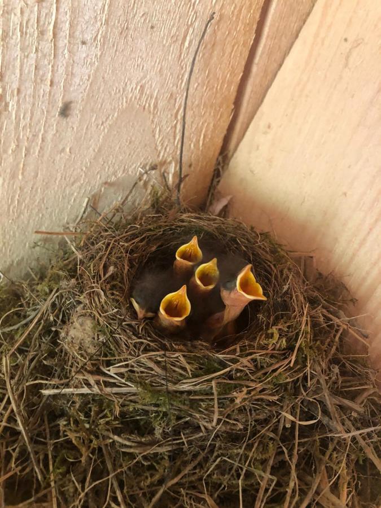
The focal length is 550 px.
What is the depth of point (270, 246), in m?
0.304
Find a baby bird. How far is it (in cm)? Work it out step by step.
Position in the image: (204, 296)
Edges: (201, 337), (213, 258)
Size in the image = √((213 - 201)² + (337 - 258)²) = 80 px
Physical size ≈ 4.1 cm
Depth = focal length · physical size / size in the image = 550 · 4.1 / 80 = 28.2 cm
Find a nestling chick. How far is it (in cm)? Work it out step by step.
Position in the image: (233, 294)
Edges: (209, 340), (244, 261)
Size in the image = √((244 - 209)² + (340 - 261)²) = 86 px
Physical size ≈ 4.2 cm
Depth = focal length · physical size / size in the image = 550 · 4.2 / 86 = 26.9 cm
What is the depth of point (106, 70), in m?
0.254
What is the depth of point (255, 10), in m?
0.283
